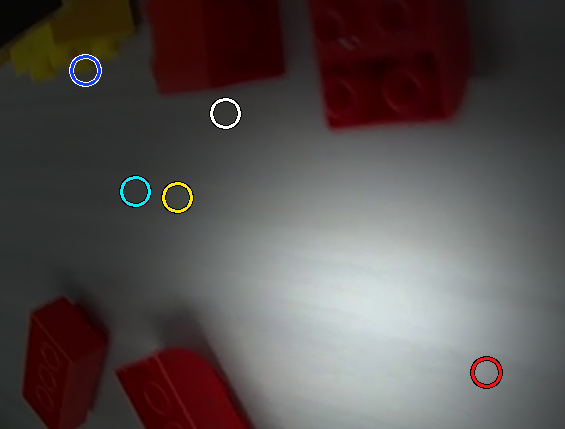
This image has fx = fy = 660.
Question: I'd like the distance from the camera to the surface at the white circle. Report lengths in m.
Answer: 0.195m.

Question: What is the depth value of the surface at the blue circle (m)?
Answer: 0.231m.

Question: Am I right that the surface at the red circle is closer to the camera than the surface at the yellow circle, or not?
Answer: Yes.

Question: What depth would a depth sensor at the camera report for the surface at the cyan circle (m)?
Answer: 0.230m.

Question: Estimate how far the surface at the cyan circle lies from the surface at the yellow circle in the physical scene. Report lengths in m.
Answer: 0.022m.

